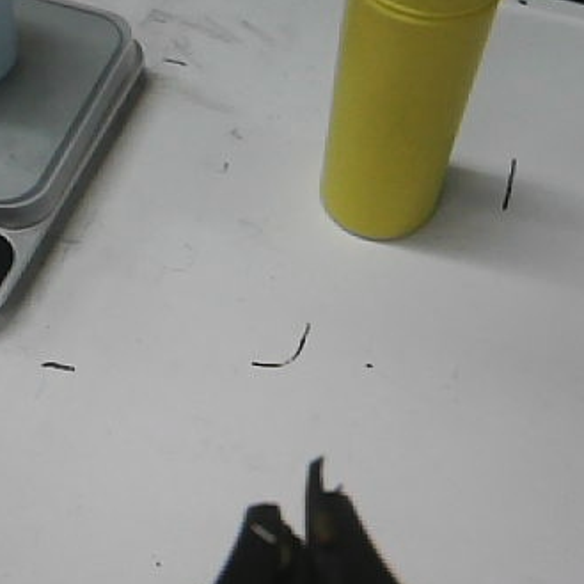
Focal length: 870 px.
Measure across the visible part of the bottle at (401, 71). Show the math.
Physical size ≈ 5.8 cm
Endpoints: (339, 58), (469, 87)
Size in the image = sqrt((469 - 339)^2 + (87 - 58)^2) = 133 px
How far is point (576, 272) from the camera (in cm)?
45.7
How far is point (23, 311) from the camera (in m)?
0.43
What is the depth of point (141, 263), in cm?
44.5
